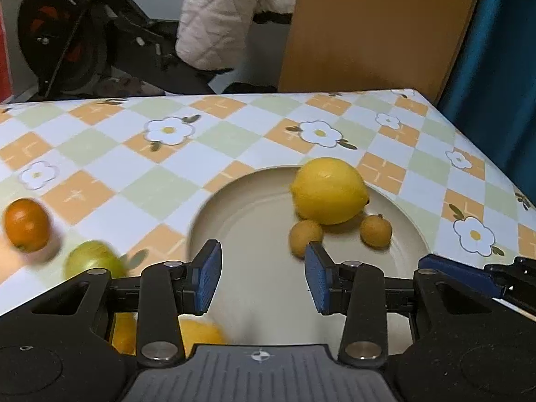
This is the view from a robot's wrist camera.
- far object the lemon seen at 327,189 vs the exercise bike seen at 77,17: The exercise bike.
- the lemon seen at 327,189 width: 0.060 meters.
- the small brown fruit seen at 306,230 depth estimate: 0.259 meters.
